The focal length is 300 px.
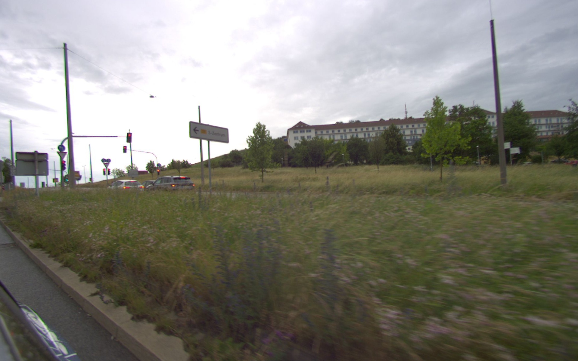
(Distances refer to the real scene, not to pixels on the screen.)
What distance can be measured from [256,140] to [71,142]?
19.4 metres

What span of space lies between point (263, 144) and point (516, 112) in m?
47.5

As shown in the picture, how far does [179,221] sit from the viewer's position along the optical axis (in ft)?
24.4

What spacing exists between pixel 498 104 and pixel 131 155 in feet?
205

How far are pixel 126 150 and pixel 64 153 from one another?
19.9m

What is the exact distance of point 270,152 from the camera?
37.3 metres

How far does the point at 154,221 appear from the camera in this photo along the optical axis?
759cm

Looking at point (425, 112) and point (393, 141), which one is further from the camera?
point (393, 141)

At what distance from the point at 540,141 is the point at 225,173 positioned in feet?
206

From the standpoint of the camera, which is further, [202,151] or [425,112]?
[202,151]

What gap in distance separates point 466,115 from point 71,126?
59.7m

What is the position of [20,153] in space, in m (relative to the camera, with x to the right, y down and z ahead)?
(-12.58, -1.22, 14.34)

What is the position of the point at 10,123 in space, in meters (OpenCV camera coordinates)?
(-45.23, -9.04, 49.57)

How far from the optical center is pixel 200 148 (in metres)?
39.7

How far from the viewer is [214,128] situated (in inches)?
464

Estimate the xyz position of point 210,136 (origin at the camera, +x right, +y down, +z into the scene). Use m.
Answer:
(-2.85, -1.63, 11.60)

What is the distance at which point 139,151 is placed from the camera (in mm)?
46999

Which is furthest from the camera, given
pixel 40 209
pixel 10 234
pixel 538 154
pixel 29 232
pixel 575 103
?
pixel 538 154

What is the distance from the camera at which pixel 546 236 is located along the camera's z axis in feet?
7.98

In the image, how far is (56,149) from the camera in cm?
2579

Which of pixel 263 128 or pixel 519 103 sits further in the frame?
pixel 519 103

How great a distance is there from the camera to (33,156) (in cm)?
1480

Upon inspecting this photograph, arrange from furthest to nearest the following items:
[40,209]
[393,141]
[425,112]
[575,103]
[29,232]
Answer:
[393,141], [575,103], [425,112], [40,209], [29,232]
